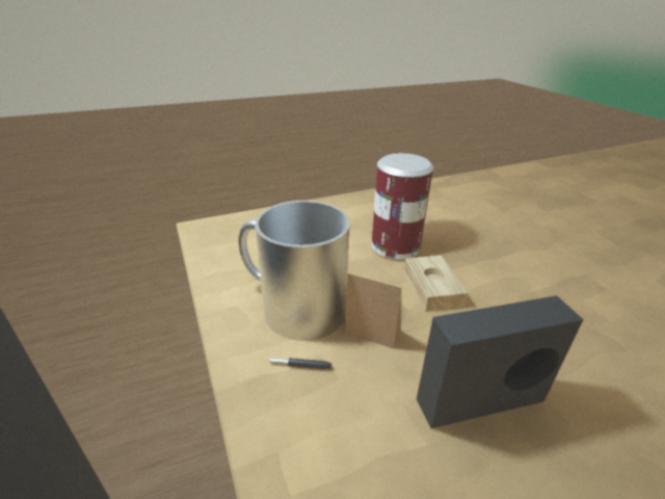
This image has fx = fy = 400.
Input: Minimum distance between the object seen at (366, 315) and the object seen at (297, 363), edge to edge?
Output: roughly 4 cm
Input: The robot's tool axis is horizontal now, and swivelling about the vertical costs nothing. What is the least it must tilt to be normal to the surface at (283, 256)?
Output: roughly 0°
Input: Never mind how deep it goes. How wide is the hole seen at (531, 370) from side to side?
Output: roughly 5 cm
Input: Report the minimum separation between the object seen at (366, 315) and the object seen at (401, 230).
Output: roughly 12 cm
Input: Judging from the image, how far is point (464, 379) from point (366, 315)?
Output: roughly 12 cm
